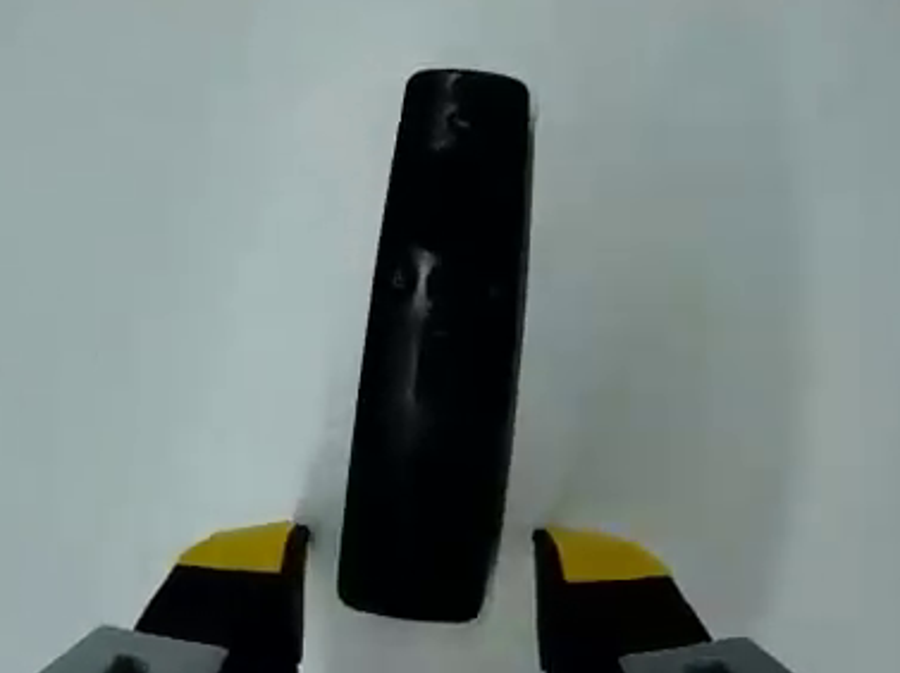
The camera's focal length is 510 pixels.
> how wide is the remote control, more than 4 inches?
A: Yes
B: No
B
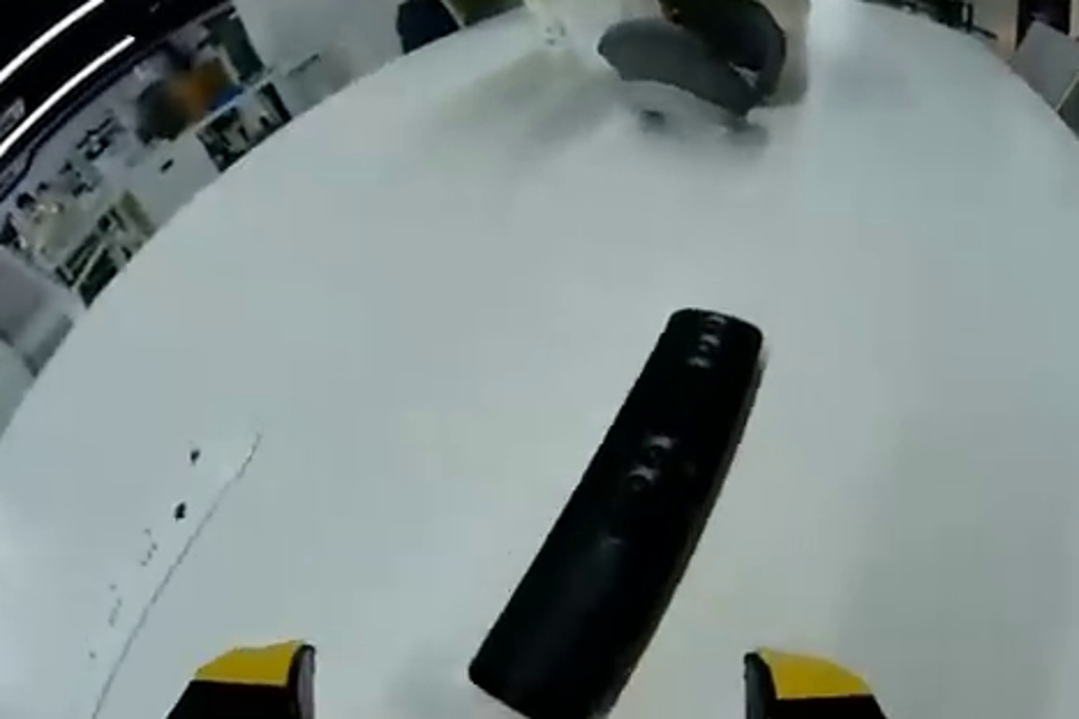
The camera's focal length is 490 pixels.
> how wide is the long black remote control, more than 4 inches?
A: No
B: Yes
A
